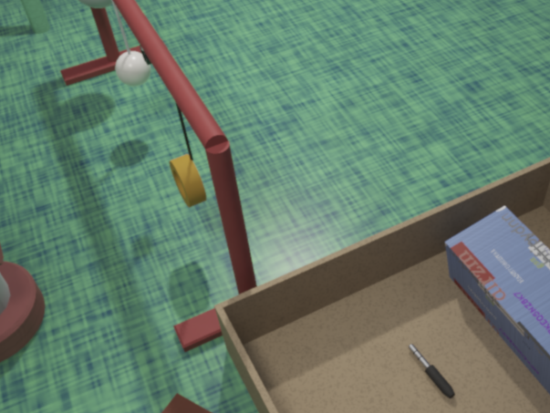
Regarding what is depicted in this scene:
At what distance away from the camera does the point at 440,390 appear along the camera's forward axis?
1.998 ft

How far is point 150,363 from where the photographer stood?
665 mm

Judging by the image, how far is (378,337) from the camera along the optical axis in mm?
655

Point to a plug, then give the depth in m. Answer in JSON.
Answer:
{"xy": [433, 373], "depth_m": 0.611}

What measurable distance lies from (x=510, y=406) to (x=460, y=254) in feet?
0.478

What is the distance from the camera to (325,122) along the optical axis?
89.6 centimetres

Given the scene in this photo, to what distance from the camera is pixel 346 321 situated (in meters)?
0.672

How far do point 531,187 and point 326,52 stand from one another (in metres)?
0.414

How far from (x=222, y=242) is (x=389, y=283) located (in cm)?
19.8

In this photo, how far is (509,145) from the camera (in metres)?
0.832

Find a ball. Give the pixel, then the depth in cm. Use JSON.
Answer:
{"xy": [132, 69], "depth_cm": 82.5}

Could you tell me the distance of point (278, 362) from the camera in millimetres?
647

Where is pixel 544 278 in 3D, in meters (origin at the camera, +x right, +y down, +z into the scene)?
(0.246, 0.066, 0.595)

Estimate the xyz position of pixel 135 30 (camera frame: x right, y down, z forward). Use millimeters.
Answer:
(-133, -168, 651)

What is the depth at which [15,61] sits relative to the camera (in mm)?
1067
